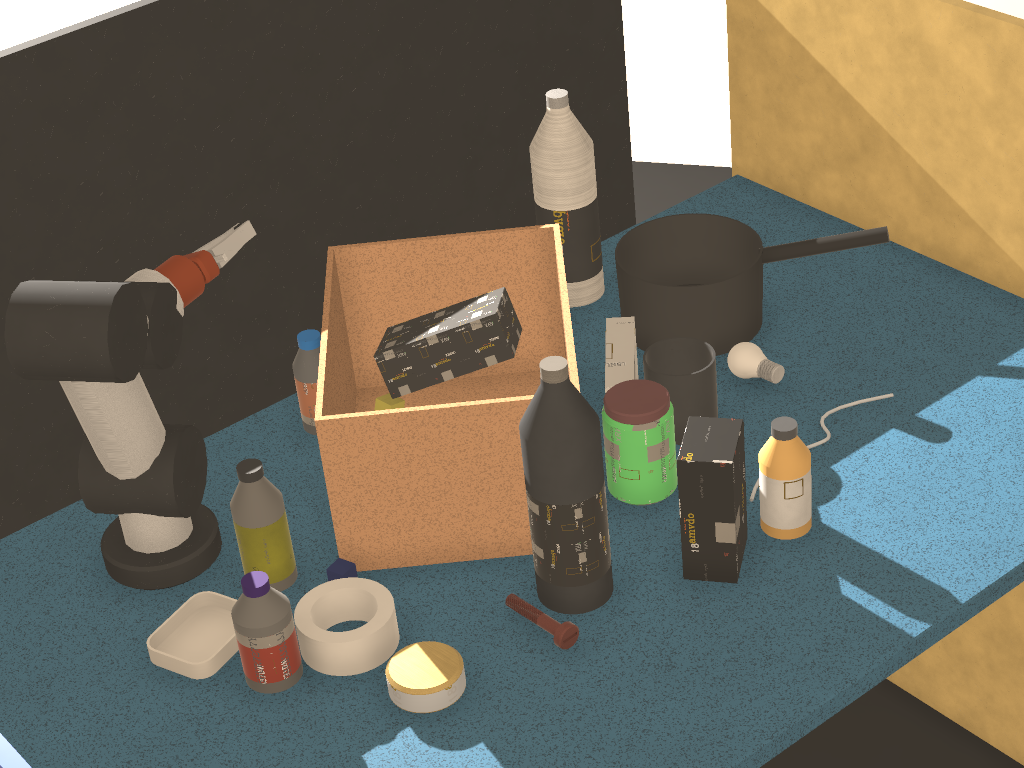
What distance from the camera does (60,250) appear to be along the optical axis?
2.670 m

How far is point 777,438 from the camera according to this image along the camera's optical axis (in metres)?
2.249

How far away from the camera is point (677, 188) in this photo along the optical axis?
484.2 cm

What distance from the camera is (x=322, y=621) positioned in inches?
88.07

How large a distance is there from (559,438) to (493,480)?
0.616 feet

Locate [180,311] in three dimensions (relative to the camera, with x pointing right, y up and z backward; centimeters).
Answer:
(-42.0, 9.2, -249.5)

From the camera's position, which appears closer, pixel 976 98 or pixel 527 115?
pixel 976 98

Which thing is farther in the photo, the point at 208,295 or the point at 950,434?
the point at 208,295

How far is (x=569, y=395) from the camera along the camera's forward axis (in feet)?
6.895

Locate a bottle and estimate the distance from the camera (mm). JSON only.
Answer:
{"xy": [569, 196], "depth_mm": 2691}

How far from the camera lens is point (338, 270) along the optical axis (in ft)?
8.387

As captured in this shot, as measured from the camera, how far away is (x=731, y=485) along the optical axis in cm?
217.2

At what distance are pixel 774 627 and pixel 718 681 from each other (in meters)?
0.107

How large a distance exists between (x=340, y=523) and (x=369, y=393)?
1.260 ft

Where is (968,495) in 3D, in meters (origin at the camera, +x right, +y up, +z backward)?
(0.544, -0.133, -2.344)

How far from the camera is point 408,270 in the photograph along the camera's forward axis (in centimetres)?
256.1

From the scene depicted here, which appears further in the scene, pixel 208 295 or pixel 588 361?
pixel 208 295

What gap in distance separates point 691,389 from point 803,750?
99.2 cm
